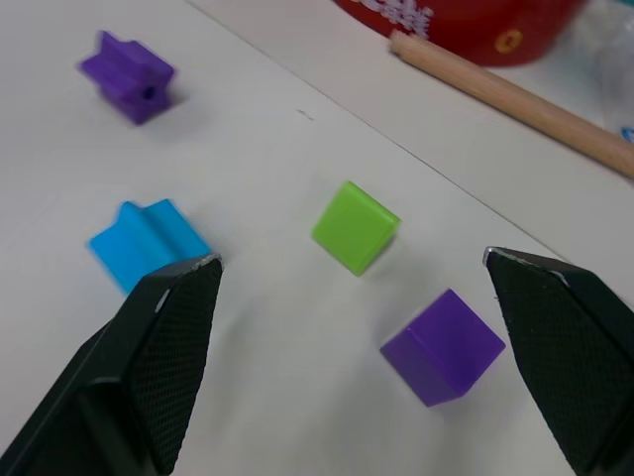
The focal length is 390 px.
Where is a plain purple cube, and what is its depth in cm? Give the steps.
Position in the image: (443, 345)
Endpoints: (415, 317), (473, 384)
Apparent size = sqrt((473 - 415)^2 + (384 - 317)^2) = 89 px
Physical size: about 2.7 cm
Distance = focal length * physical size / apparent size = 390 * 2.7 / 89 = 11.8 cm
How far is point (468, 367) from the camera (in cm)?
12.5
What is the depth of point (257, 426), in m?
0.127
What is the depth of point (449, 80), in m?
0.273
